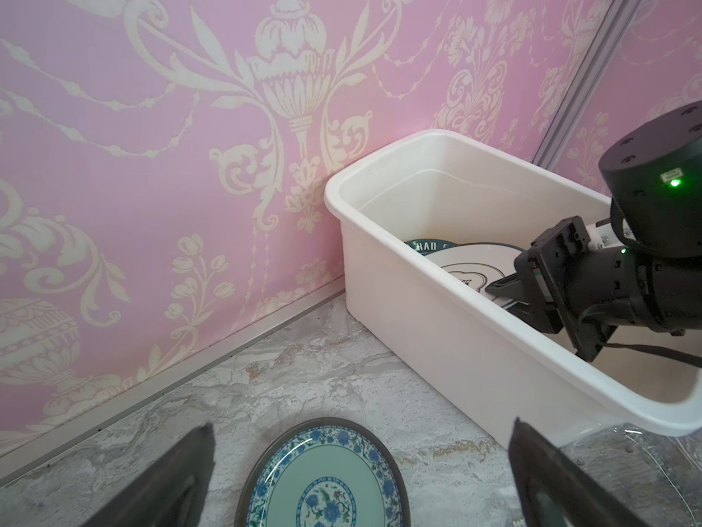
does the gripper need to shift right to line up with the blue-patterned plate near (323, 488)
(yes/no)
no
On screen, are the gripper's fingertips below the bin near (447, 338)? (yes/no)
Yes.
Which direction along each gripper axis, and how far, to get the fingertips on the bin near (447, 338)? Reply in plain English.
Shift 8.4cm to the right, 9.8cm down and 16.6cm forward.
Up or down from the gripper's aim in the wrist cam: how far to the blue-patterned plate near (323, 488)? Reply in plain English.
About 21.9cm down.
